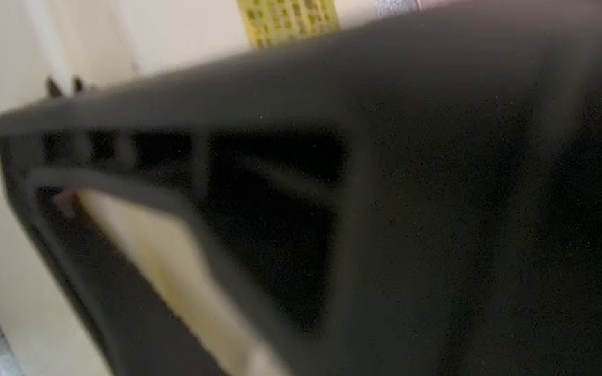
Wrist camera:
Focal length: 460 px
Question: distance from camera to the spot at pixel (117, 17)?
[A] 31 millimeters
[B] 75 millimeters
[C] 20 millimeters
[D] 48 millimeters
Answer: B

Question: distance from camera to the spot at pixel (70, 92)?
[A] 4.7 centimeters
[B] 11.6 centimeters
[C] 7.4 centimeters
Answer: C

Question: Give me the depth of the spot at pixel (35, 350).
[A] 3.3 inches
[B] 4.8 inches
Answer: B

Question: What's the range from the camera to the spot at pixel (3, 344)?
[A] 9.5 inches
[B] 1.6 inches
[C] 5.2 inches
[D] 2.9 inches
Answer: C

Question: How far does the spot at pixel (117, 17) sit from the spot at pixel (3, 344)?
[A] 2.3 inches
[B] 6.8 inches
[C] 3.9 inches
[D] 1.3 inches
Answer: C

